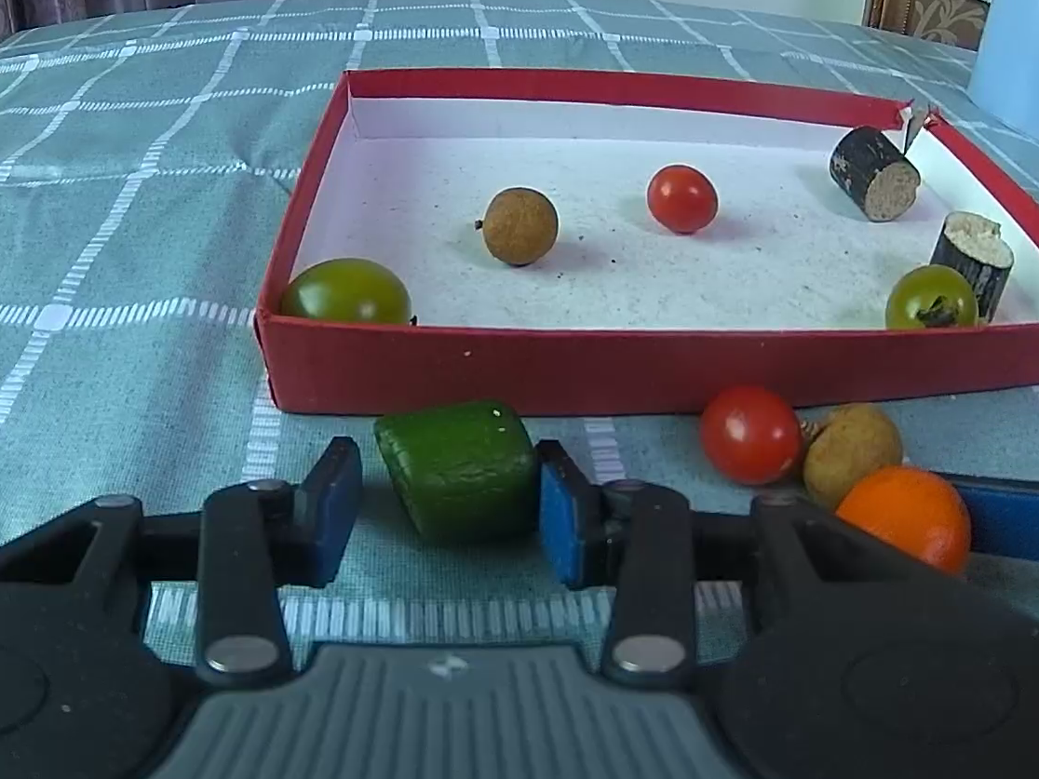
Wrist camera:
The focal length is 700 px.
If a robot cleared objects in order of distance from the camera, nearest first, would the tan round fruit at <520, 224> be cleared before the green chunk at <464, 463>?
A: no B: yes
A

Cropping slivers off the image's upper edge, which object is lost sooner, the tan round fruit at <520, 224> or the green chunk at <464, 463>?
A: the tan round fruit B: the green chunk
A

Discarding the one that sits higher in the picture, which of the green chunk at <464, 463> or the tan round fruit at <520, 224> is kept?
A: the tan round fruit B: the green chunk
B

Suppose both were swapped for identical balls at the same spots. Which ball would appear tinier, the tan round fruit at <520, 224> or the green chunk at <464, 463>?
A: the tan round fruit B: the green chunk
A

